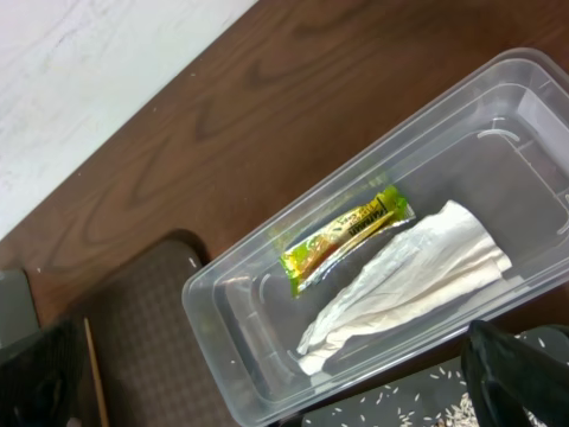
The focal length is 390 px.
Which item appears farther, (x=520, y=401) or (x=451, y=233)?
(x=451, y=233)

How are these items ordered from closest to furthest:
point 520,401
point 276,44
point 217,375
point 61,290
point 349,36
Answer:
point 520,401 → point 217,375 → point 349,36 → point 276,44 → point 61,290

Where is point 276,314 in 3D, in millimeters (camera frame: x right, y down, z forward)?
(-9, 105, 401)

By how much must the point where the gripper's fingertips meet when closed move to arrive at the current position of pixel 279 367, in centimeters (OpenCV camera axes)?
(-0.2, 12.3, 29.8)

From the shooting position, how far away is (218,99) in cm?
45.9

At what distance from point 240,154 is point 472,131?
237 millimetres

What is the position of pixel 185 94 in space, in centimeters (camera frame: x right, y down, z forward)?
(-12.6, -15.1, 48.2)

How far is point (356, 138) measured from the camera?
383mm

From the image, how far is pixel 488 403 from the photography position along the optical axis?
0.087m

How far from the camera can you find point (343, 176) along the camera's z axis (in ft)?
0.970

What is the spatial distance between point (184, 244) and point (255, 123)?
0.545ft

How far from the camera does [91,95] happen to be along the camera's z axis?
0.459m

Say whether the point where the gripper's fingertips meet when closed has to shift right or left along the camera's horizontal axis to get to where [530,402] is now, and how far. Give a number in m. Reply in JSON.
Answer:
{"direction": "right", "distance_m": 0.051}

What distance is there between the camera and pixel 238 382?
1.042ft

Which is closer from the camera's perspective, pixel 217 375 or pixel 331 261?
pixel 217 375

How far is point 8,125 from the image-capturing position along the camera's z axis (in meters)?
0.437

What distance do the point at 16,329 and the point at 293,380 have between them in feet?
1.416

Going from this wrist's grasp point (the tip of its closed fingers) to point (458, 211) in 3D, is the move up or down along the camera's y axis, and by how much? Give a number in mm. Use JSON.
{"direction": "up", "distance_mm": 36}

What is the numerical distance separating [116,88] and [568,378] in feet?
1.664

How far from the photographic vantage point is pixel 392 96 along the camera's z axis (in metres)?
0.371

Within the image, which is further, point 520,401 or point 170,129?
point 170,129

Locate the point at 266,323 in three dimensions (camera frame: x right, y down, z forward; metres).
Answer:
(-0.020, 0.116, 0.405)

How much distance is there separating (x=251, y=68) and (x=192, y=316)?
285 millimetres

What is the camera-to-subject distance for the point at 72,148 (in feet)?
1.719

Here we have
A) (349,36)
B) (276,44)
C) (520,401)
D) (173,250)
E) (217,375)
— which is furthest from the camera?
(173,250)

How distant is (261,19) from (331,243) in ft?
0.902

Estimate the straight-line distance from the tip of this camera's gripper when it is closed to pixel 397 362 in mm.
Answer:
236
